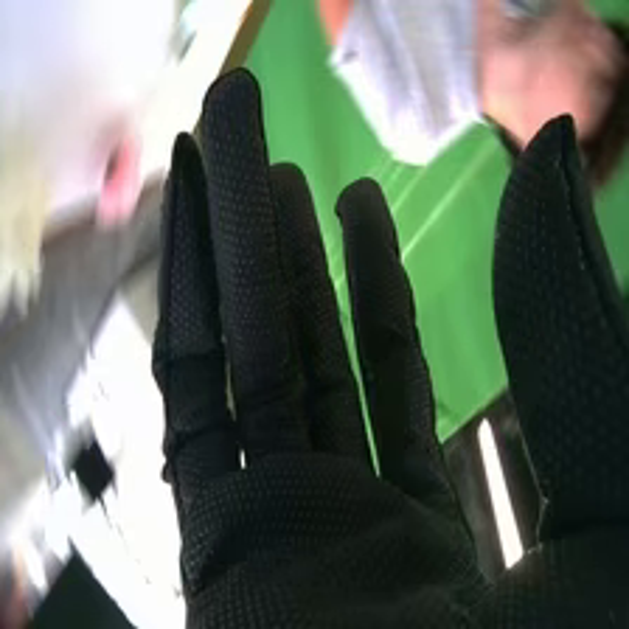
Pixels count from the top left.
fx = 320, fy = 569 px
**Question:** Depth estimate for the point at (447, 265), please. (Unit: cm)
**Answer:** 130.0 cm

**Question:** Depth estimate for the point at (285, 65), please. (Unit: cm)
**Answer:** 120.2 cm

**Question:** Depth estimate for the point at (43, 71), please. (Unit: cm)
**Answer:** 18.3 cm

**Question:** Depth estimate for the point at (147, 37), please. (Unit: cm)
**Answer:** 23.3 cm

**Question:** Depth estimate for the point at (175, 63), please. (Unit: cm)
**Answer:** 28.1 cm

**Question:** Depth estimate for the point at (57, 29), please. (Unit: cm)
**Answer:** 17.7 cm

